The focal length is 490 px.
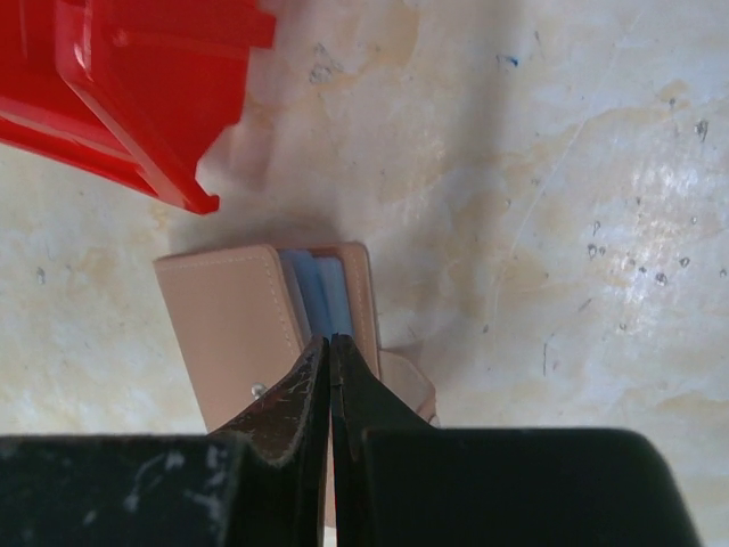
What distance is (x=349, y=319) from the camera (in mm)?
175

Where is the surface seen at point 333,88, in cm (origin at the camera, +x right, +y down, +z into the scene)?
(-1.0, -6.0, 15.9)

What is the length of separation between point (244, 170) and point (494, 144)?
0.088 metres

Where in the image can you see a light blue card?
(319, 285)

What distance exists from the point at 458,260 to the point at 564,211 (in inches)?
1.40

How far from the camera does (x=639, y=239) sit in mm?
147

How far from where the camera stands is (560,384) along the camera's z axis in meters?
0.168

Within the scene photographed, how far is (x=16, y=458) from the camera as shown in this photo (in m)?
0.032

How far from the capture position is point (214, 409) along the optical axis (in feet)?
0.666

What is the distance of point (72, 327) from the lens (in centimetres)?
23.4

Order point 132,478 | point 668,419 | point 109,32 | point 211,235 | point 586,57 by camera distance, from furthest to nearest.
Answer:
point 211,235
point 668,419
point 586,57
point 109,32
point 132,478

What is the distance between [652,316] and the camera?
152 mm

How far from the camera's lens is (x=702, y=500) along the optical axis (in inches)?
6.54

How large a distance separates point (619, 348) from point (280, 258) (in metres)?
0.114

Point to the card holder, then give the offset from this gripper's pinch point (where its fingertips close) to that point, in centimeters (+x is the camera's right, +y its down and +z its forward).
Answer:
[239,331], offset (-3.7, 0.0, 3.3)

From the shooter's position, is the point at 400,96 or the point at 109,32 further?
the point at 400,96

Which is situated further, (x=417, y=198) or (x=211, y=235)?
(x=211, y=235)

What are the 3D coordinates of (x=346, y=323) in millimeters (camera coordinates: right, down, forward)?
(-6, 18, 174)

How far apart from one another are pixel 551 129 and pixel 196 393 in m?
0.166
